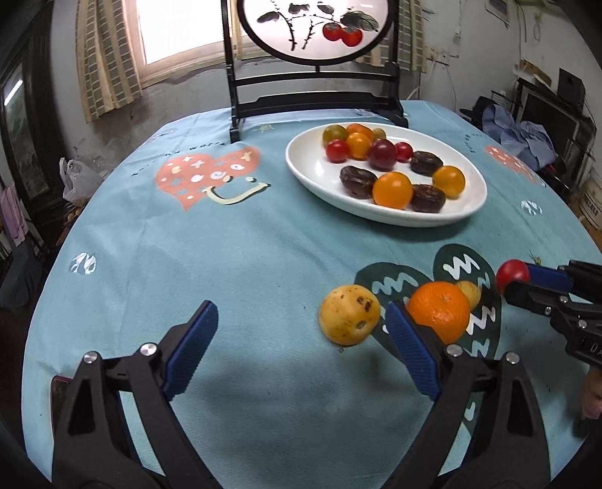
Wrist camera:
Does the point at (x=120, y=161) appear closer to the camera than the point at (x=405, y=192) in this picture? no
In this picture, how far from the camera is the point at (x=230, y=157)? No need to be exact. ~32 centimeters
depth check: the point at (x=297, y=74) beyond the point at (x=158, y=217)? yes
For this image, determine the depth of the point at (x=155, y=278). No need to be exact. ~17 centimeters
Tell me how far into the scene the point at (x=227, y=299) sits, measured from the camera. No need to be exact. ~16 centimeters
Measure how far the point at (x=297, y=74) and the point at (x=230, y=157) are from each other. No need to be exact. ~23 centimeters
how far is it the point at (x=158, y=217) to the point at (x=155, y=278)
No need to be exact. ~9 centimeters
